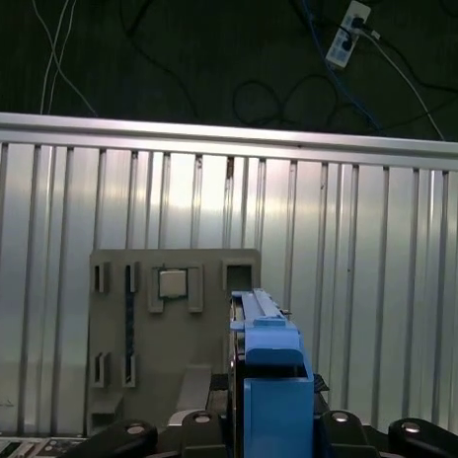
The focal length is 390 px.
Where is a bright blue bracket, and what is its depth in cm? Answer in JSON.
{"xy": [276, 404], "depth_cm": 11.5}
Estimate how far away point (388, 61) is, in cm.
136.5
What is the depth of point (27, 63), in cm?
130.7
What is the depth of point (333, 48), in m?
1.35
